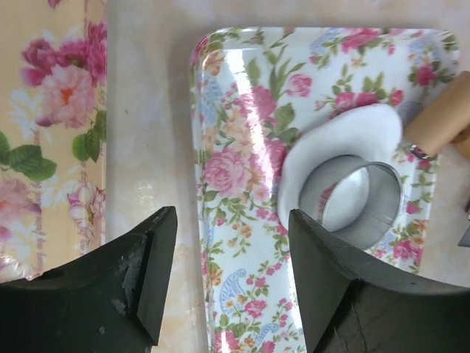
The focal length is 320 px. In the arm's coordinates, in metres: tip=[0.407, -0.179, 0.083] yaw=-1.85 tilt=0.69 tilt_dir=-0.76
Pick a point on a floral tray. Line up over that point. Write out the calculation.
Floral tray: at (280, 77)
Where the gripper would land: (197, 184)
Gap right in the image: about 0.059 m
Gap up in the image: about 0.065 m
Image right, in the arm's axes = (cos(yaw), sin(yaw)) = (cos(-1.85), sin(-1.85)) = (-0.276, -0.961)
Image up, in the arm's axes = (-sin(yaw), cos(yaw)) = (0.961, -0.276)
Move = gap right * image right + gap up * image up = 0.059 * (-0.276, -0.961) + 0.065 * (0.961, -0.276) = (0.046, -0.075) m
Goal = tip + move = (0.407, -0.179) + (0.046, -0.075) = (0.453, -0.254) m
Length of the move = sqrt(0.046^2 + (-0.075)^2) = 0.088 m
Lined up before moving (within 0.02 m)? 0.088 >= 0.02, so no
